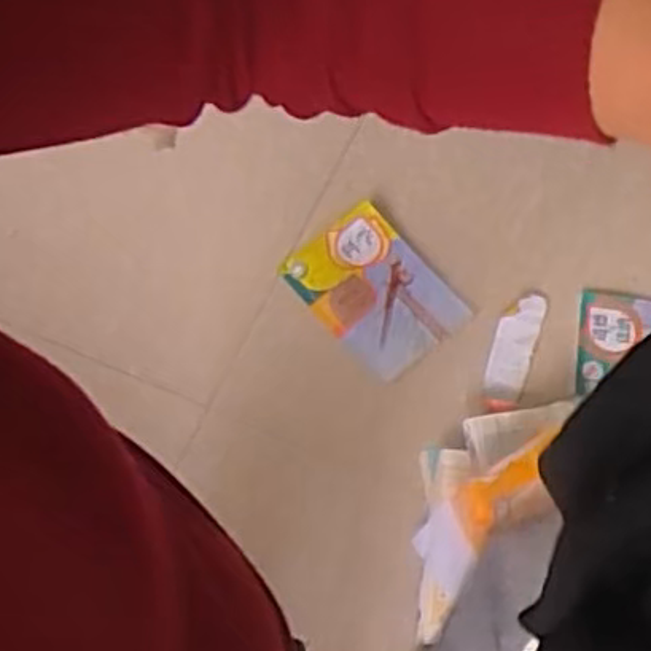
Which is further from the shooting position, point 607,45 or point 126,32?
point 126,32

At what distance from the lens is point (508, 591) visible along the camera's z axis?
125.8cm

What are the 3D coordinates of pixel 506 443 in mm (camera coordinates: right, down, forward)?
(263, 170, 1379)

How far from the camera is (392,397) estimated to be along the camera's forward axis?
146.3 cm

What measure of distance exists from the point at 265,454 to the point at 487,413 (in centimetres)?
34.3

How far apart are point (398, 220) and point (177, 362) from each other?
429mm

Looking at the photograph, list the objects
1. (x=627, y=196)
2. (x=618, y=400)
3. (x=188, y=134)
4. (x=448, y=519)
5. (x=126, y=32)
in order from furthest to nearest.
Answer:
(x=188, y=134) > (x=627, y=196) > (x=448, y=519) > (x=618, y=400) > (x=126, y=32)

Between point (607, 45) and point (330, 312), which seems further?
point (330, 312)

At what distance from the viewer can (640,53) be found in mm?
233

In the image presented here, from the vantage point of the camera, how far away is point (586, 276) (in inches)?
59.97

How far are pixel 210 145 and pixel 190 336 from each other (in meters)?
0.347

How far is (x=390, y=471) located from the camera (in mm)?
1417

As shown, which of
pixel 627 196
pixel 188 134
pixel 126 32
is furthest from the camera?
pixel 188 134

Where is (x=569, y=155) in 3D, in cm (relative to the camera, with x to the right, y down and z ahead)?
(39.5, -27.6, 152.5)

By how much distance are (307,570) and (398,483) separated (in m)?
0.179

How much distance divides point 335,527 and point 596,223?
0.634 metres

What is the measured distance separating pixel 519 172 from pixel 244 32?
4.296 feet

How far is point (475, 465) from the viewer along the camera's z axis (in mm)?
1382

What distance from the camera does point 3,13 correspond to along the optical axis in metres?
0.282

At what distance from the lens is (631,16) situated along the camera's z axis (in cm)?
23.2

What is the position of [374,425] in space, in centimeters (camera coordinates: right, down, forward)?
(7.6, 15.1, 145.3)

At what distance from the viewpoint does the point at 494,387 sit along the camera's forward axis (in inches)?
57.86
